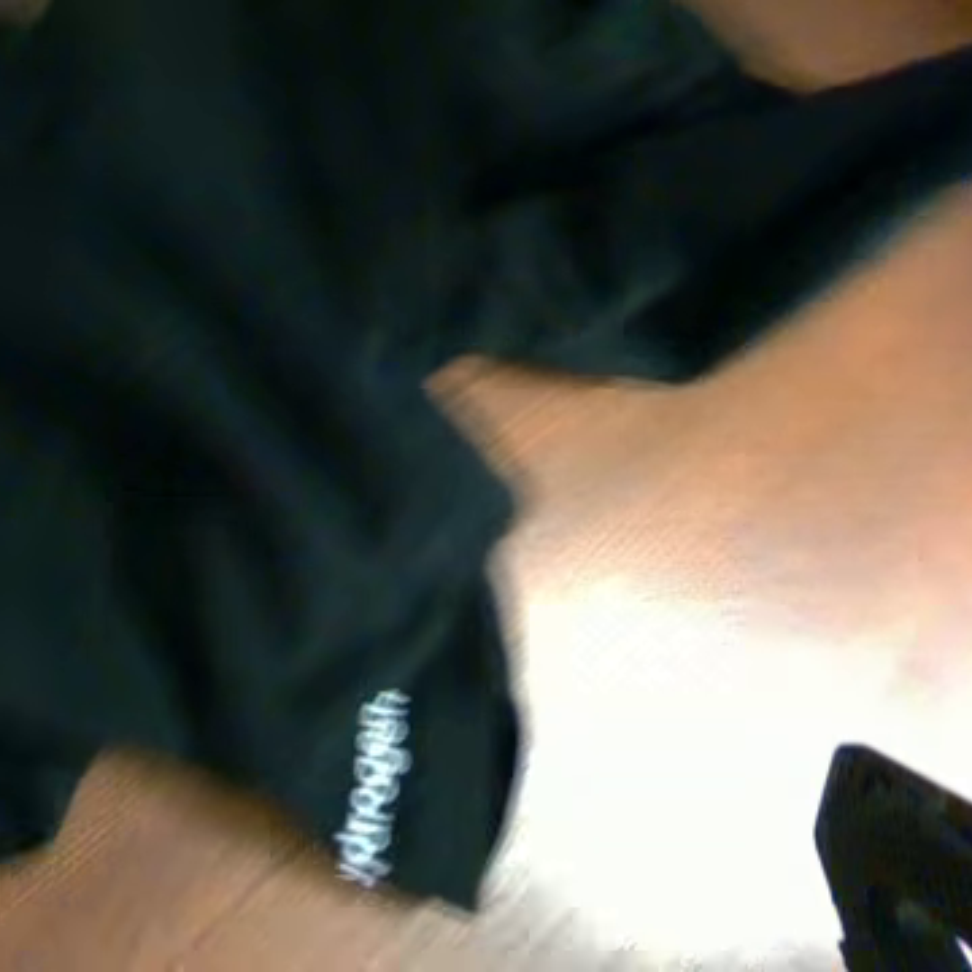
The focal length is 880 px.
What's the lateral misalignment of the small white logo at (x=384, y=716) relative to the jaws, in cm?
0.4 to the left
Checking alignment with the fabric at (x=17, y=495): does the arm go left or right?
left
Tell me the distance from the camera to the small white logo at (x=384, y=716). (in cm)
21.6
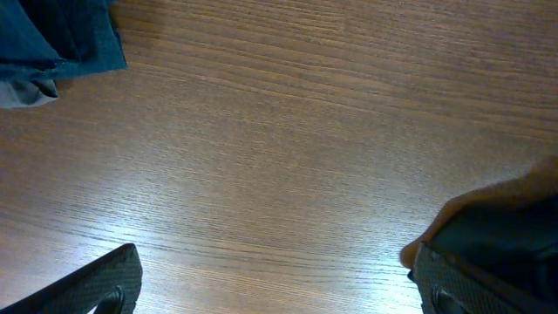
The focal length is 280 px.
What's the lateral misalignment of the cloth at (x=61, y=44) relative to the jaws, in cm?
13.7 to the left
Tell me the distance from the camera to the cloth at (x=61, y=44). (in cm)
17.7
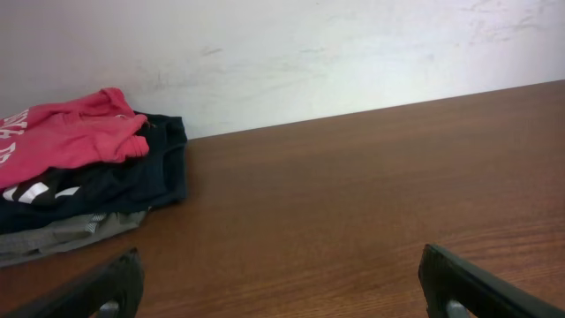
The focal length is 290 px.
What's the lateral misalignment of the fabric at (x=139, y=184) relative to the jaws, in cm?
18.8 to the left
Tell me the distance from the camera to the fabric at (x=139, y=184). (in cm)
37.4
